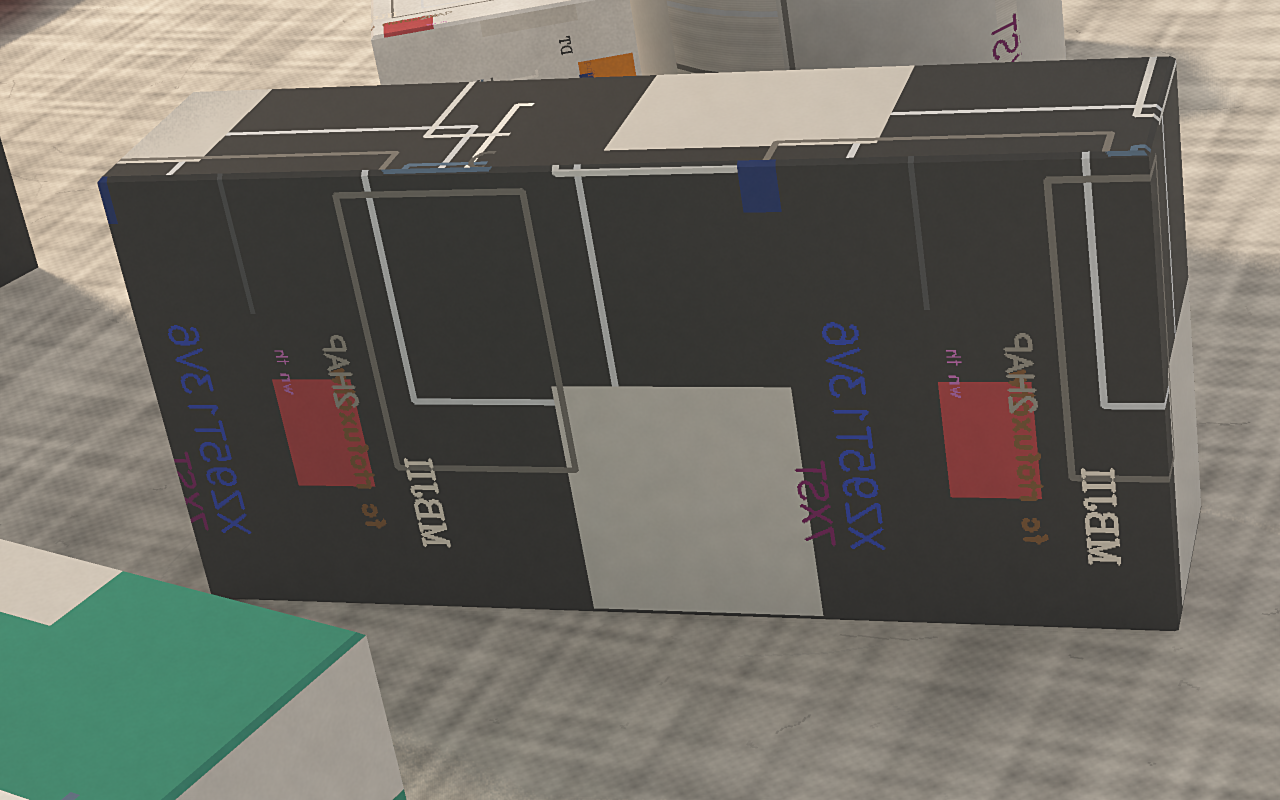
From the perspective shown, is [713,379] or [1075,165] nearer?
[1075,165]

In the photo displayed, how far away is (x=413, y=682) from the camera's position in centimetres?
44.8

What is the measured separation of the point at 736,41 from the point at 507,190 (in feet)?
0.29

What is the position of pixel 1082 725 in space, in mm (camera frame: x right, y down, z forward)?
(71, 52, 408)

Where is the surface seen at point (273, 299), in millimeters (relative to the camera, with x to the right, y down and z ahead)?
(-64, -18, 444)

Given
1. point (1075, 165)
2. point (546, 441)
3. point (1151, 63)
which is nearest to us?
point (1075, 165)

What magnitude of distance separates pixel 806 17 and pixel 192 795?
0.755 ft

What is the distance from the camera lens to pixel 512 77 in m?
0.63

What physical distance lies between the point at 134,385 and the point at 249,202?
0.15 metres

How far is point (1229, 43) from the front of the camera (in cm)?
64.8

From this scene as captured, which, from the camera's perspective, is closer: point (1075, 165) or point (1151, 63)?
point (1075, 165)

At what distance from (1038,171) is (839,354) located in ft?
0.16

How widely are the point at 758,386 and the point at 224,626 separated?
4.81 inches

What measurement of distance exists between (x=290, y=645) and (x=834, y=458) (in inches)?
5.09

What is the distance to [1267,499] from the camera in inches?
18.03

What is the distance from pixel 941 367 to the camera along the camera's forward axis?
0.41 metres

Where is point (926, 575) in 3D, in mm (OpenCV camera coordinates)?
(49, 30, 434)

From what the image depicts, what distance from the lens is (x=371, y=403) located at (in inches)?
17.69

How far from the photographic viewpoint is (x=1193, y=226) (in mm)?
560

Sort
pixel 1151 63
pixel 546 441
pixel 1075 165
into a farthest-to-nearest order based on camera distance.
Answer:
pixel 546 441
pixel 1151 63
pixel 1075 165

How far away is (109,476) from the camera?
534 millimetres

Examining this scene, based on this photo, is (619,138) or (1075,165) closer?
(1075,165)

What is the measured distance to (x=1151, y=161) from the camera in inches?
15.26
